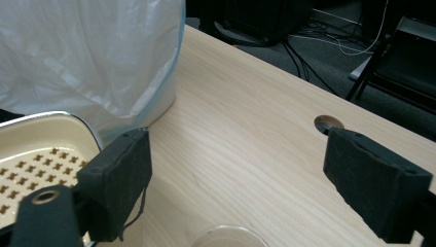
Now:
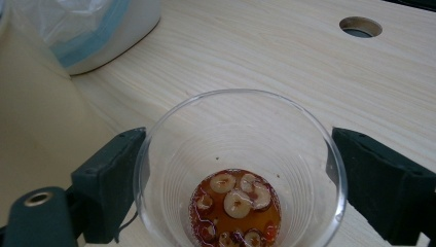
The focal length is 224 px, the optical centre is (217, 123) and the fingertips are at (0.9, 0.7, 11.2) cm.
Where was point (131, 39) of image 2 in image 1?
[153, 118]
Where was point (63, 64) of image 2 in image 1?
[101, 141]
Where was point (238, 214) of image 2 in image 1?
out of view
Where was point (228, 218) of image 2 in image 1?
out of view
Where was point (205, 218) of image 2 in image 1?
out of view
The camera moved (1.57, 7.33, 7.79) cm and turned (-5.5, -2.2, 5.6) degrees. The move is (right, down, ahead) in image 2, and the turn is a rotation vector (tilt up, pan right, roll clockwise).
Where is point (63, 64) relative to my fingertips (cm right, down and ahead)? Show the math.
Match in image 1: (101, 141)
Lens distortion: small
Corrected for the turn = (101, 141) rotated by (5.5, 2.2, -5.6) degrees = (113, 130)
Parallax in y = 130 - 64 = 66 px
Pixels from centre = 130 - 123 = 7 px
Depth = (focal length × move down - pixels from centre × move ahead) / parallax = (224 × 7.33 - 7 × 7.79) / 66 = (1641.92 - 54.53) / 66 = 1587.39 / 66 = 24.1 cm
Right of the camera ≈ -16.8 cm
Down from the camera ≈ -6.4 cm
Offset = (right, down, depth) - fingertips = (-16.8, -6.4, 24.1) - (0.9, 0.7, 11.2) = (-17.7, -7.1, 12.9) cm
Between the fingers? no
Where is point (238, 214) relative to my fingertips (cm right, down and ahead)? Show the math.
Match in image 1: out of view, so can't triangulate
Depth ≈ 12.7 cm
Right of the camera = (x - centre x) × depth / focal length = (238 - 217) × 12.7 / 224 = 1.2 cm
Down from the camera = (y - centre y) × depth / focal length = (214 - 123) × 12.7 / 224 = 5.2 cm
Offset = (right, down, depth) - fingertips = (1.2, 5.2, 12.7) - (0.9, 0.7, 11.2) = (0.3, 4.5, 1.5) cm
Between the fingers? no
